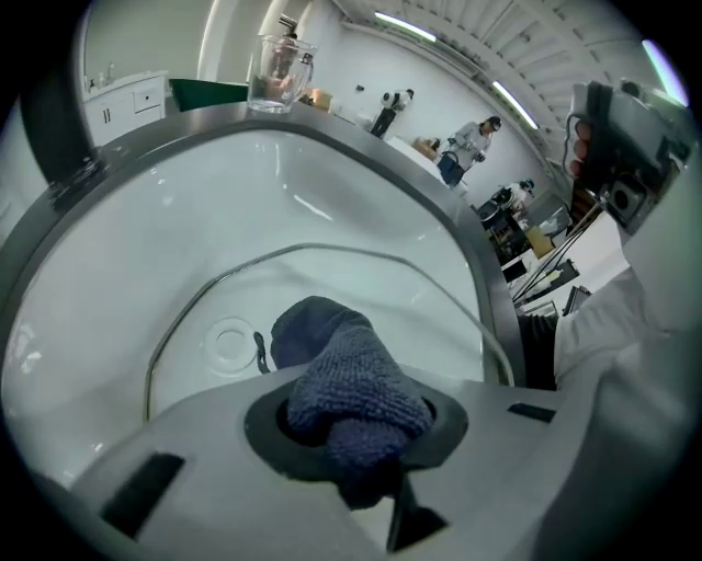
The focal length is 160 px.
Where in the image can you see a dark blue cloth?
(348,386)

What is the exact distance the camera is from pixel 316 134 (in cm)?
17.7

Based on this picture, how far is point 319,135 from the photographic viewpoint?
0.178 metres
